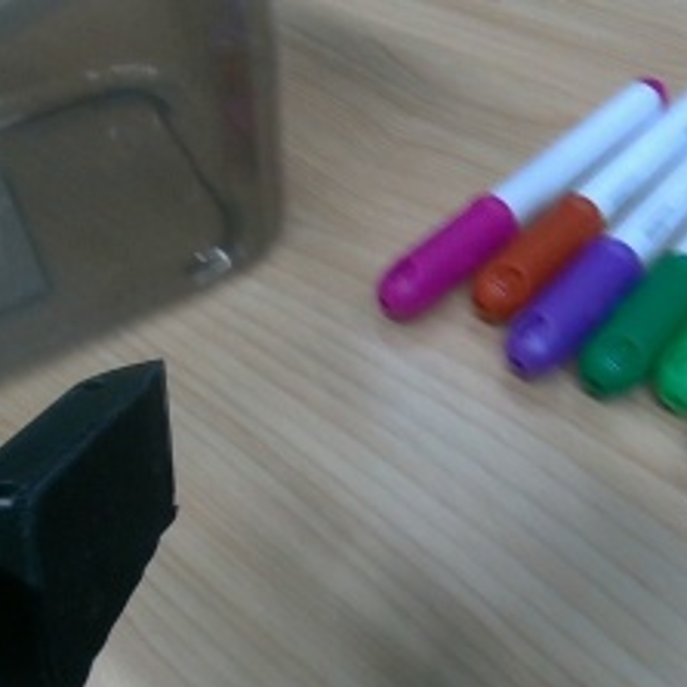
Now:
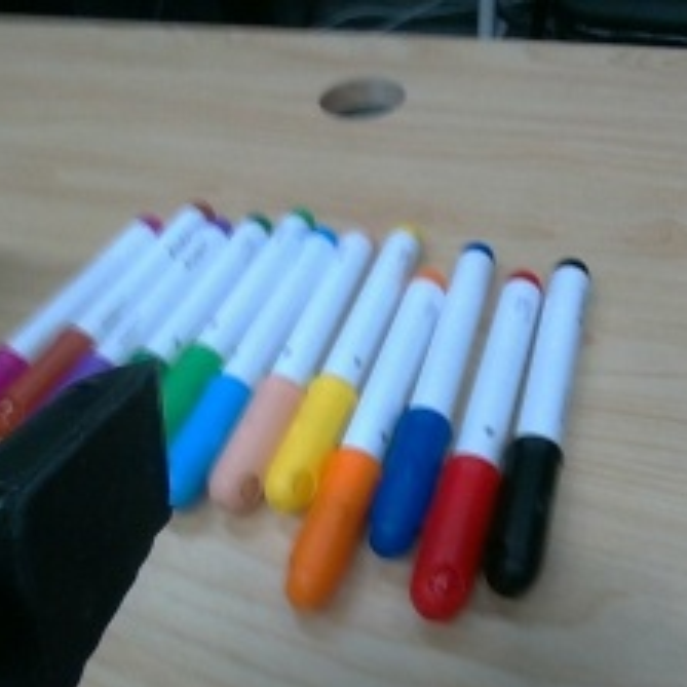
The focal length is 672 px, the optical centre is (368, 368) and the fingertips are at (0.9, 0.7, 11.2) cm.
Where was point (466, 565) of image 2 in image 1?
out of view
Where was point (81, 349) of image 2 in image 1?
[589, 229]
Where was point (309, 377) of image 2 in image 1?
out of view
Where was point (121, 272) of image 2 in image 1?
[629, 143]
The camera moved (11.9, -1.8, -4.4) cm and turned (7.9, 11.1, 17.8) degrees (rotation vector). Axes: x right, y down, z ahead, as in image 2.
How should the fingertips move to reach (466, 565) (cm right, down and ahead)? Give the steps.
In image 1: out of view, so can't triangulate
Depth ≈ 17.5 cm
Right of the camera = (x - centre x) * depth / focal length = (466 - 368) * 17.5 / 672 = 2.6 cm
Down from the camera = (y - centre y) * depth / focal length = (565 - 368) * 17.5 / 672 = 5.1 cm
From the fingertips = (right, down, depth) - fingertips = (2.6, 5.1, 17.5) - (0.9, 0.7, 11.2) = (1.7, 4.4, 6.3) cm
Between the fingers? no
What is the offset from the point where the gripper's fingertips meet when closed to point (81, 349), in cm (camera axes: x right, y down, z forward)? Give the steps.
In image 1: (589, 229)
Lens distortion: small
Without the rotation = (589, 229) rotated by (-7.9, -11.1, -17.8) degrees = (415, 288)
Shift in x = 415 - 81 = 334 px
Pixels from centre = 415 - 368 = 47 px
Depth = (focal length * move right - pixels from centre * move ahead) / shift = (672 * 11.9 - 47 * (-4.4)) / 334 = (7996.8 - (-206.8)) / 334 = 8203.6 / 334 = 24.6 cm
Right of the camera = (x - centre x) * depth / focal length = (81 - 368) * 24.6 / 672 = -10.5 cm
Down from the camera = (y - centre y) * depth / focal length = (349 - 368) * 24.6 / 672 = -0.7 cm
From the fingertips = (right, down, depth) - fingertips = (-10.5, -0.7, 24.6) - (0.9, 0.7, 11.2) = (-11.4, -1.4, 13.4) cm
Between the fingers? no
